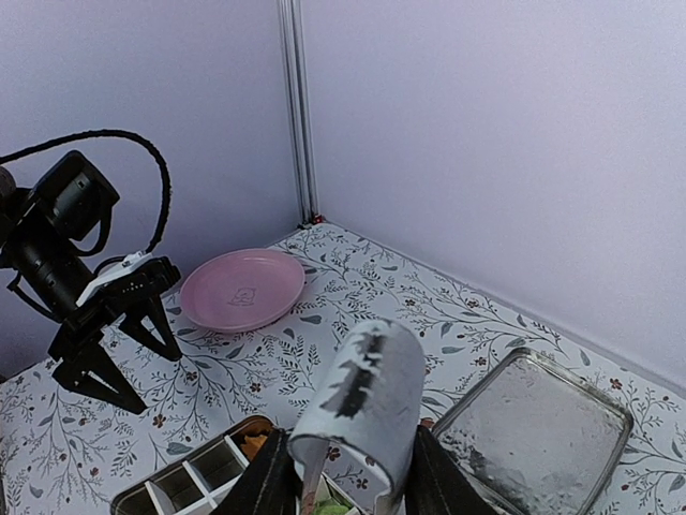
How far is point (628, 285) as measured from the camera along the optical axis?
36.3cm

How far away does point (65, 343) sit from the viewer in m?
0.24

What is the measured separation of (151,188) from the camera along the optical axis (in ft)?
1.80

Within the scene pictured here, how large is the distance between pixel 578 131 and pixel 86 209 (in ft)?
1.71

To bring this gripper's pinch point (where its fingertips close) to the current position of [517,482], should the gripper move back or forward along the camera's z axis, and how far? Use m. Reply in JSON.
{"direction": "forward", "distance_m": 0.184}

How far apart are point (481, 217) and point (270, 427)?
392 mm

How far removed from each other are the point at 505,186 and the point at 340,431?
18.18 inches

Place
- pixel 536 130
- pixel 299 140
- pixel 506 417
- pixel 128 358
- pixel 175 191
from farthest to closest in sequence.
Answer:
1. pixel 299 140
2. pixel 175 191
3. pixel 128 358
4. pixel 536 130
5. pixel 506 417

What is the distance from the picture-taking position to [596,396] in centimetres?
33.9

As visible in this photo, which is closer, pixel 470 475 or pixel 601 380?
pixel 470 475

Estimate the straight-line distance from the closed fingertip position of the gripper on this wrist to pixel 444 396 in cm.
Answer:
32.6

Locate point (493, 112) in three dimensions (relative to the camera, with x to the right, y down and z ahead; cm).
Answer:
(19.4, -18.5, 42.2)

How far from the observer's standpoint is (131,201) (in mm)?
531

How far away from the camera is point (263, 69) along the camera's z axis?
611 mm

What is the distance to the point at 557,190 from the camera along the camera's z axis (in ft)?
1.31

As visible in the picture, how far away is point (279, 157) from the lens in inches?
28.10

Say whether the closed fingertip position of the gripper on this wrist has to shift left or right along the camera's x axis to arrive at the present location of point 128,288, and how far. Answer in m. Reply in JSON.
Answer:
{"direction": "left", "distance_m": 0.173}

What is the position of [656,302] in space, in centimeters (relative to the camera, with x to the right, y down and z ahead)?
(39.0, 5.9, 33.7)

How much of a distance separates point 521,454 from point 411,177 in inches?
16.82

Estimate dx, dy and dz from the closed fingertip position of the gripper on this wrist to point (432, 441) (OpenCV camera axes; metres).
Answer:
(0.020, -0.006, -0.013)

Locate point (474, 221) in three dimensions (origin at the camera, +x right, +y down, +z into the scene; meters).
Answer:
(0.192, -0.049, 0.514)

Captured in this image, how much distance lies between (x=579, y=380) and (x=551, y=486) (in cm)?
14.7

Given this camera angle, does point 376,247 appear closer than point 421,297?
No

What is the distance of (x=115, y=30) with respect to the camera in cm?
40.2

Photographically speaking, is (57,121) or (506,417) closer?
(506,417)

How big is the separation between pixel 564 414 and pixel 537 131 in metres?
0.34

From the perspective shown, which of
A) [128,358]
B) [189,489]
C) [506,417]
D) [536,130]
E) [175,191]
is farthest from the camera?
[175,191]
